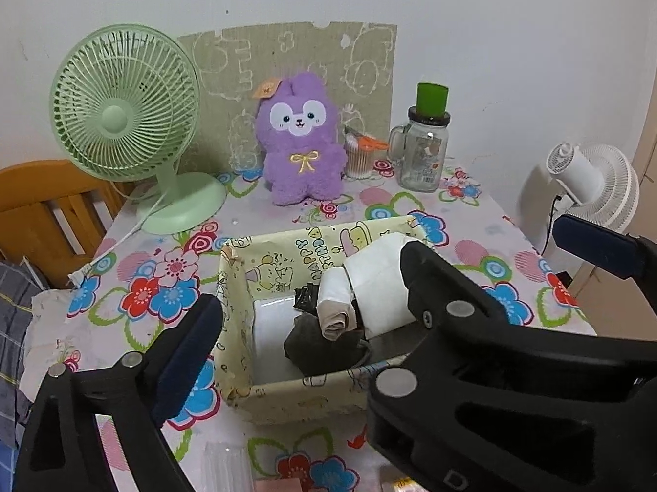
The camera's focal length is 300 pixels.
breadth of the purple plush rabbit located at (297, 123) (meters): 0.12
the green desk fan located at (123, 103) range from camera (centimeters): 27
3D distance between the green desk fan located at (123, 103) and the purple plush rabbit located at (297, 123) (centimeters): 27
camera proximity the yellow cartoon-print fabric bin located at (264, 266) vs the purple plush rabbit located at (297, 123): yellow cartoon-print fabric bin
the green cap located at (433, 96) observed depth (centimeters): 44
